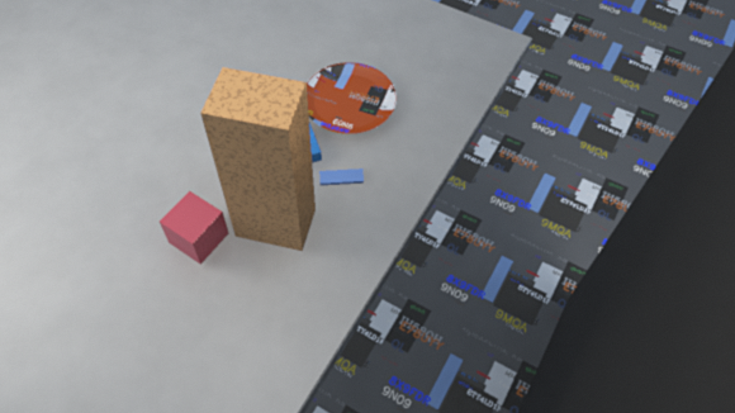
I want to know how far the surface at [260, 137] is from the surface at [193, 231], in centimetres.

20.6

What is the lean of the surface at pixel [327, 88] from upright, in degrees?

89

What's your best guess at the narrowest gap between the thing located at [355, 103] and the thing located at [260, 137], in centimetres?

12.9

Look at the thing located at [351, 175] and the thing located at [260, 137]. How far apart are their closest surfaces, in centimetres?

4.0

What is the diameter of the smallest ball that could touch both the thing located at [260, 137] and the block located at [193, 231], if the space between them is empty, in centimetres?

1.0

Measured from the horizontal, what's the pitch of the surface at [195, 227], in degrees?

1

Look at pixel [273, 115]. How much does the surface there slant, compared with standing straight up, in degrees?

90

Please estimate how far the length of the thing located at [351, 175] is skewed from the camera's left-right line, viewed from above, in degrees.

5

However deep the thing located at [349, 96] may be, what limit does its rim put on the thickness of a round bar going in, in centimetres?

14.2

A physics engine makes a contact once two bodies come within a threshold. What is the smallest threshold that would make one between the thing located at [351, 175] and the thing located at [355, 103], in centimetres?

5.9

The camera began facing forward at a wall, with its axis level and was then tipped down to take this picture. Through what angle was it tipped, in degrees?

58

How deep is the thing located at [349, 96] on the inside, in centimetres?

0.9

